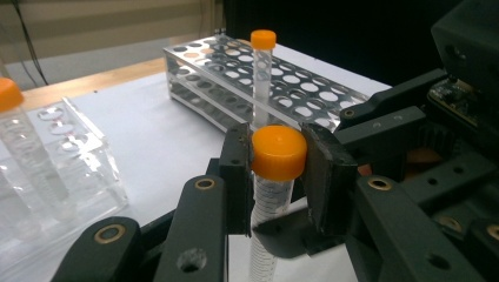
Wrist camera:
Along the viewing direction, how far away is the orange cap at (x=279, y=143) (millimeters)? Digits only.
94

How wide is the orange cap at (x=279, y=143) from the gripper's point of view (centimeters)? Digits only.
1.9

